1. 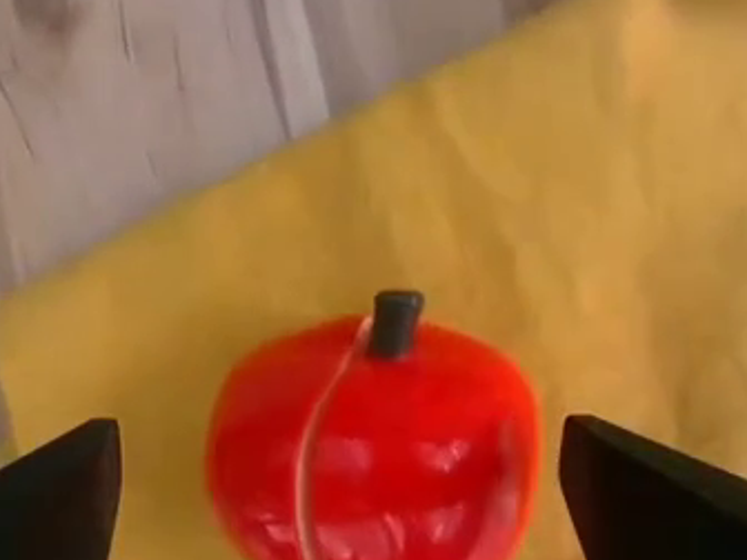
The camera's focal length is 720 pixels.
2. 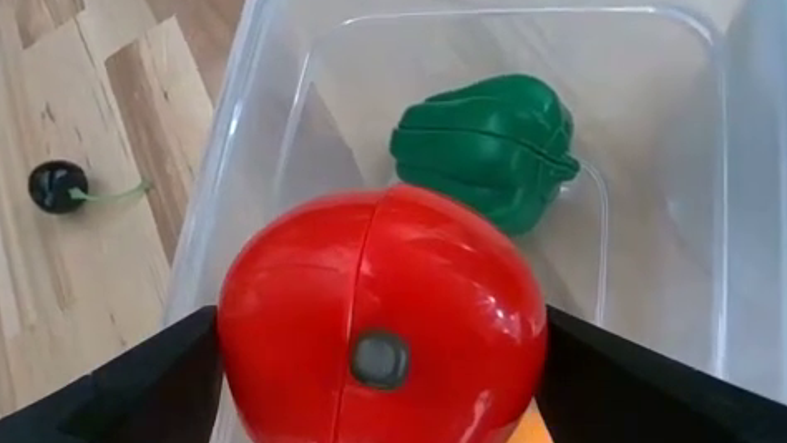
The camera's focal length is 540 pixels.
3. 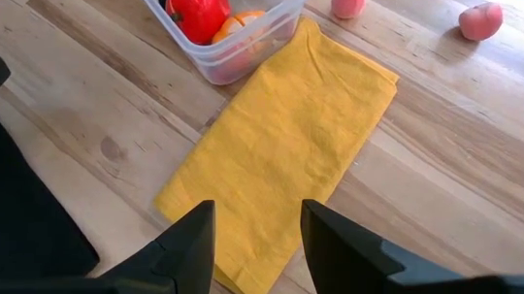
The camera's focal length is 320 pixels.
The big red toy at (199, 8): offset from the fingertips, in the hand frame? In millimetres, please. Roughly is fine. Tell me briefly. Shift 42 mm left, 84 mm up and 220 mm forward.
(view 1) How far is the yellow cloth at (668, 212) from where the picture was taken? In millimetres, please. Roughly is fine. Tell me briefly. 143 mm, roughly.
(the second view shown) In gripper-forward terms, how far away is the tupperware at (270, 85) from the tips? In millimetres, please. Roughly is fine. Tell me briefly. The tupperware at (270, 85) is 145 mm ahead.
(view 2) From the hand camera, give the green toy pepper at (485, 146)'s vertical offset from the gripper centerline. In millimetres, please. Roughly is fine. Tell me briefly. Go 25 mm up.
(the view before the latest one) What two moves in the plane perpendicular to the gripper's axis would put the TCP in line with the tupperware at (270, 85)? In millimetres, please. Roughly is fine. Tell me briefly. Approximately 37 mm left and 35 mm up.
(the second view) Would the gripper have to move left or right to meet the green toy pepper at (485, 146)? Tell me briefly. For the green toy pepper at (485, 146), it's right.
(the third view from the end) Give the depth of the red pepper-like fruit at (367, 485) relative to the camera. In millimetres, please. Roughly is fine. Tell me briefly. Its depth is about 112 mm.
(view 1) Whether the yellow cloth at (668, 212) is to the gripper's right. Yes.
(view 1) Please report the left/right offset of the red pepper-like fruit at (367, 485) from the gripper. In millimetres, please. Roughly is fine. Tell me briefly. Best guess: 3 mm right.
